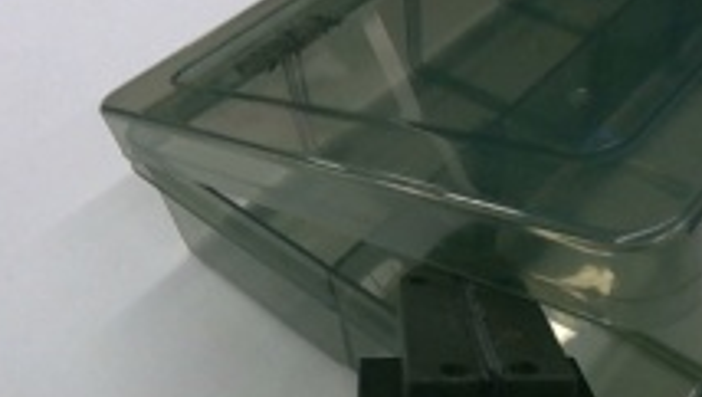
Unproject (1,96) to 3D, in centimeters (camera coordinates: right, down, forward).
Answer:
(-11.8, -3.4, 25.3)

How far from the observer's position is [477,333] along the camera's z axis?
0.09 metres

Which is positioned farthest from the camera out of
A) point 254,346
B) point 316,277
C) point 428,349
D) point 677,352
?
point 254,346

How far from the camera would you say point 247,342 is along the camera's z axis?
17.0cm

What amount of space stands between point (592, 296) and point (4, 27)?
10.52 inches

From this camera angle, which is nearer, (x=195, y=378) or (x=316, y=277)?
(x=316, y=277)

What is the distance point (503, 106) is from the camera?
0.711 ft

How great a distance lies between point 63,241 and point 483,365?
0.15 meters

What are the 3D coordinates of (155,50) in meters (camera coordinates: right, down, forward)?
(-0.068, -0.051, 0.263)

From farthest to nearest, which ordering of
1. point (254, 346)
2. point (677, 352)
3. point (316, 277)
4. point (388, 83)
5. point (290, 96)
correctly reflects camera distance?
point (388, 83), point (290, 96), point (254, 346), point (677, 352), point (316, 277)

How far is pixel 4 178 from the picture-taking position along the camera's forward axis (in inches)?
8.79

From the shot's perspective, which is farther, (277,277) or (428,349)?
(277,277)

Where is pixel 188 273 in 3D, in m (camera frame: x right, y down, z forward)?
(-0.042, 0.020, 0.188)

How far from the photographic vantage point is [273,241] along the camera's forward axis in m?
0.13

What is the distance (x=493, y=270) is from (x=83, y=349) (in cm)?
12.0

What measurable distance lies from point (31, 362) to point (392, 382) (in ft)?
0.40

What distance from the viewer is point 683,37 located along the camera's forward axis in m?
0.22

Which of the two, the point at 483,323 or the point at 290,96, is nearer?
the point at 483,323

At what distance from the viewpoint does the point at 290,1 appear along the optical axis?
192 mm

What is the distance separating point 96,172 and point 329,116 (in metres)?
0.07

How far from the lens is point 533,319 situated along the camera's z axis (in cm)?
8.8

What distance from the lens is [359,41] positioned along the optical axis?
0.693 ft

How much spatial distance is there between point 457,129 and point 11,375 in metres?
0.13
